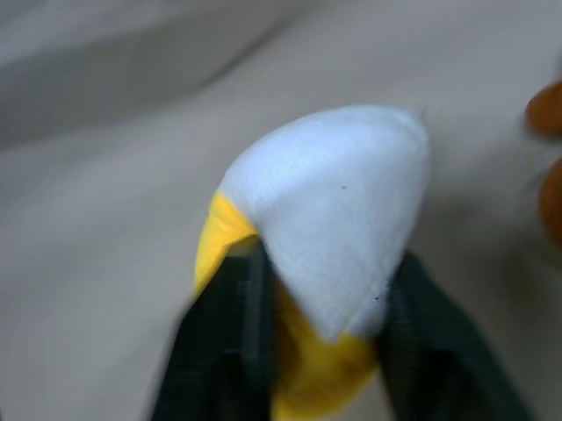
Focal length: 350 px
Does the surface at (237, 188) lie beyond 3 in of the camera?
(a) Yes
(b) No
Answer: (a)
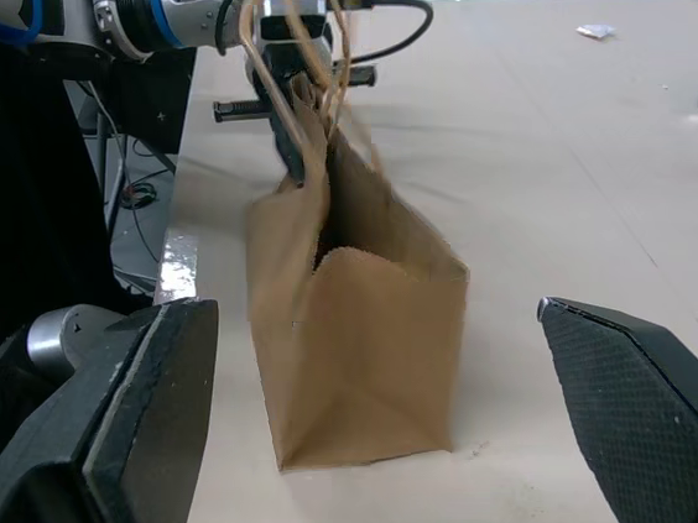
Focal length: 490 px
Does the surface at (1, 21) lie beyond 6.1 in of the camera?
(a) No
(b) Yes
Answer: (b)
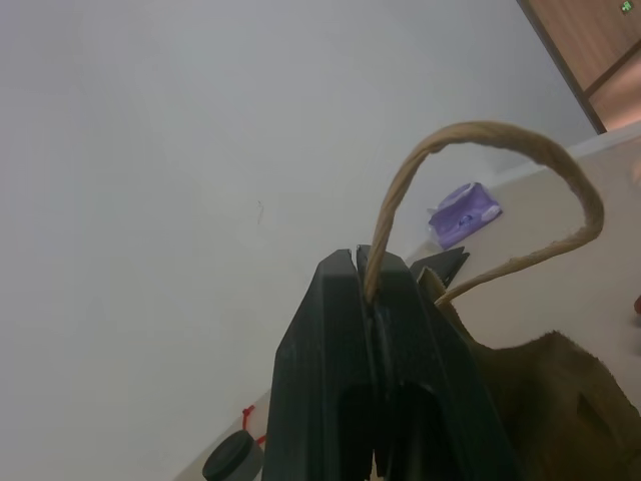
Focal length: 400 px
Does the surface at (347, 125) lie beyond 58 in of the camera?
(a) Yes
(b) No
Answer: (b)
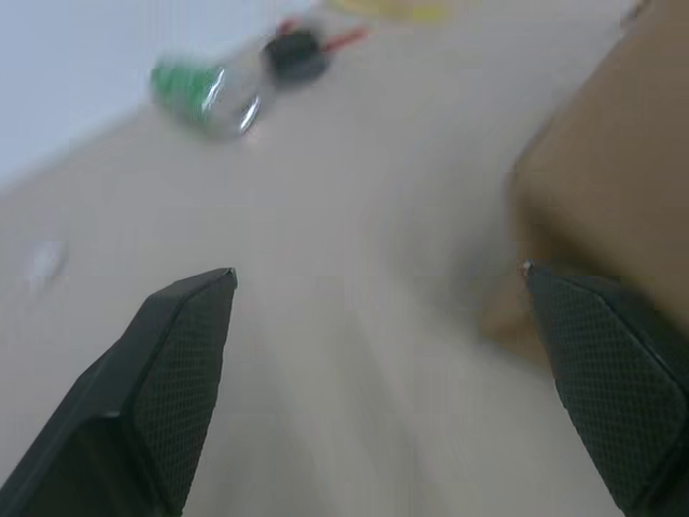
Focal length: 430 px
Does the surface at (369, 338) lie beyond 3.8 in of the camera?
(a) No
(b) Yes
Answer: (b)
